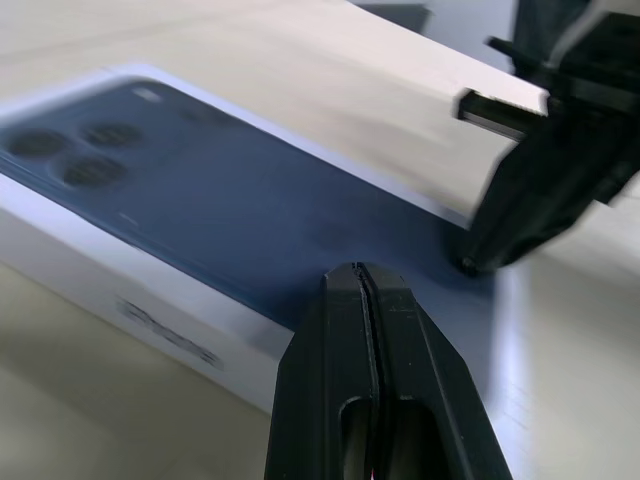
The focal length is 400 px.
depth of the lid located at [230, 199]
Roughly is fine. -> Roughly 0.12 m.
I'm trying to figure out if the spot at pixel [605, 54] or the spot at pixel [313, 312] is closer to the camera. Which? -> The closer one is the spot at pixel [313, 312].
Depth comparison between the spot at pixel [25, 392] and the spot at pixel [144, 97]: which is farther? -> the spot at pixel [144, 97]
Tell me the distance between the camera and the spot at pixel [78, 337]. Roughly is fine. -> Roughly 0.11 m.
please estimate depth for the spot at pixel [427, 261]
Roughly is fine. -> The spot at pixel [427, 261] sits about 0.13 m away.
